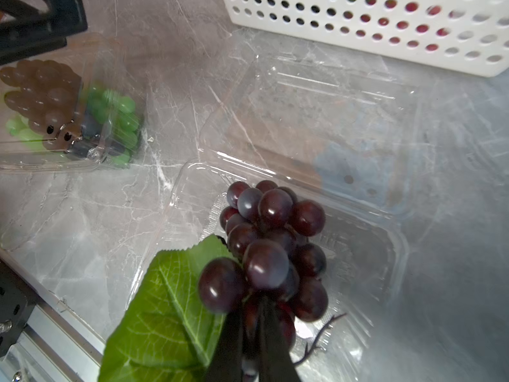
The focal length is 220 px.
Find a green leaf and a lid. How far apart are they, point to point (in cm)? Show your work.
Green leaf: pixel (162, 343), depth ≈ 8.1 cm
Lid: pixel (314, 124), depth ≈ 22.3 cm
Difference across the image ≈ 15.0 cm
Depth difference = 22.3 − 8.1 = 14.2 cm
Straight-line distance = √(difference across the image² + depth difference²) = √(15.0² + 14.2²) = 20.7 cm
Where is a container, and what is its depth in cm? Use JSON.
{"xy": [69, 124], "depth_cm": 19.4}
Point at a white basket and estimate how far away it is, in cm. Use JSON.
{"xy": [471, 34], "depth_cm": 15.8}
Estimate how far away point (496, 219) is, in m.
0.176
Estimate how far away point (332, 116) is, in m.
0.221
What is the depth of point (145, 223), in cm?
24.2
